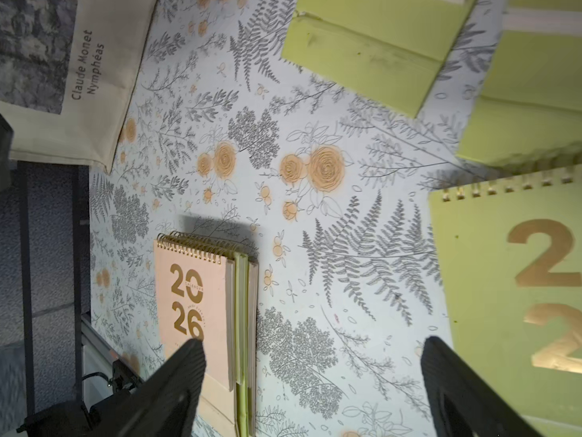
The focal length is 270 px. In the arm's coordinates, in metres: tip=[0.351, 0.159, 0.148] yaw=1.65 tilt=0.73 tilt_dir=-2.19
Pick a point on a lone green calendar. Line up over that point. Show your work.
Lone green calendar: pixel (568, 290)
Going straight down, the gripper lands at: (410, 267)
Offset right in the picture ≈ 0.088 m
Offset up in the picture ≈ 0.004 m
Picture right, in the arm's axes = (cos(yaw), sin(yaw)) = (cos(1.65), sin(1.65)) = (-0.079, 0.997)
Picture up, in the arm's axes = (-sin(yaw), cos(yaw)) = (-0.997, -0.079)
Move = offset right × picture right + offset up × picture up = 0.088 × (-0.079, 0.997) + 0.004 × (-0.997, -0.079) = (-0.011, 0.087) m
New position = tip + move = (0.351, 0.159) + (-0.011, 0.087) = (0.340, 0.246) m
Length of the move = √((-0.011)² + 0.087²) = 0.088 m
Lined up already (within 0.02 m)? 0.088 ≥ 0.02, so no
